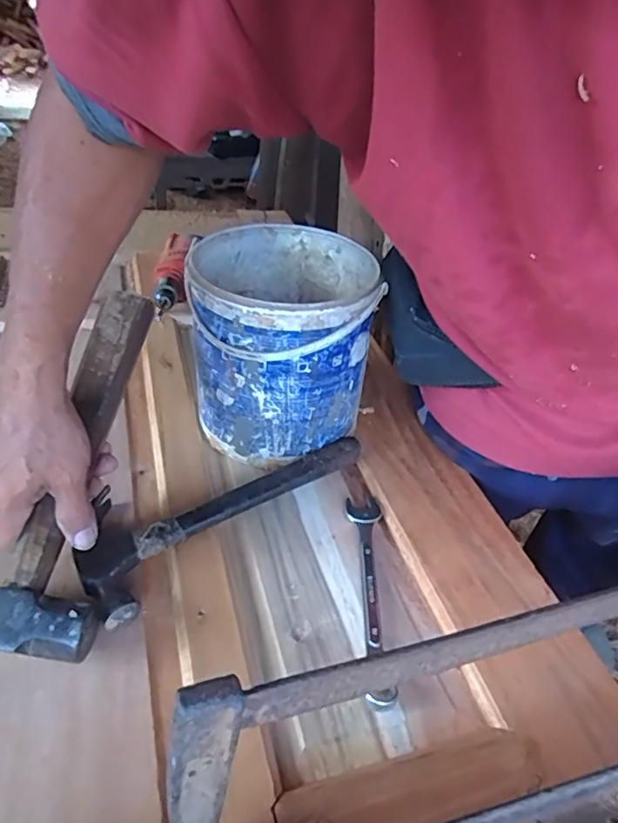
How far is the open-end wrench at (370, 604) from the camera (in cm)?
46.4
